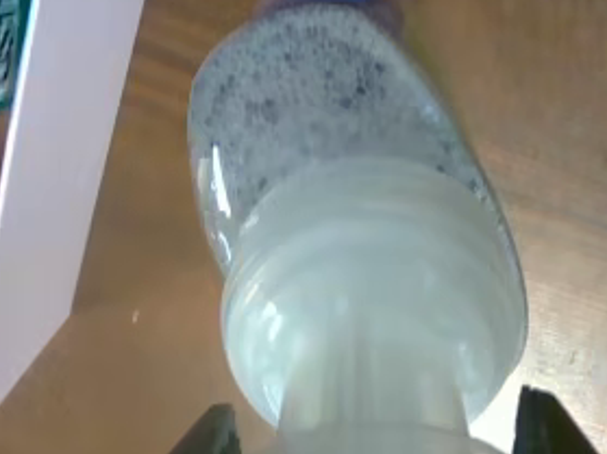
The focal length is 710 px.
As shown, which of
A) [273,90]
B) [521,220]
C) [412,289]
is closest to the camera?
[412,289]

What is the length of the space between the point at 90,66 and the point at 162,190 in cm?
7.1

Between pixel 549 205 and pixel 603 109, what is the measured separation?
0.135 feet

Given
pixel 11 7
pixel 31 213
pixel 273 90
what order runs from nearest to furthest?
pixel 273 90, pixel 11 7, pixel 31 213

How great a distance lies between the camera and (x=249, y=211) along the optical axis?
113 mm

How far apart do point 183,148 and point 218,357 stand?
0.304 ft

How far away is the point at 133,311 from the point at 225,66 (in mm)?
204

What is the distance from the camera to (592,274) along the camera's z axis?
0.276 m

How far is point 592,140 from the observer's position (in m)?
0.255

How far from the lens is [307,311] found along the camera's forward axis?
3.65 inches

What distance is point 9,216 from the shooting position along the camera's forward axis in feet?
0.633

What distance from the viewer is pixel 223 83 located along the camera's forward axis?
4.53 inches

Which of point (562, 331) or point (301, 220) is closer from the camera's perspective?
point (301, 220)

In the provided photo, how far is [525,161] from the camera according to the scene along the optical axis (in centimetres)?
26.1

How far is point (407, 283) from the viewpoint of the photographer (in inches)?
3.58

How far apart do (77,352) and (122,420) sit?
3.8 centimetres

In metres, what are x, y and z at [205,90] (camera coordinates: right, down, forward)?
(-0.016, -0.023, 0.117)

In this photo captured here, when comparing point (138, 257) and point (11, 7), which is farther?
point (138, 257)

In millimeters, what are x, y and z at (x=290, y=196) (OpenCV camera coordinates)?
(-2, -5, 104)

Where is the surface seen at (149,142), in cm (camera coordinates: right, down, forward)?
(-5.8, -3.3, 27.1)

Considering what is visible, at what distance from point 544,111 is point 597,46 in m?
0.029

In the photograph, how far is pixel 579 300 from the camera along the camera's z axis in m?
0.281

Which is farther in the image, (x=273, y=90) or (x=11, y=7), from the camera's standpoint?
(x=11, y=7)
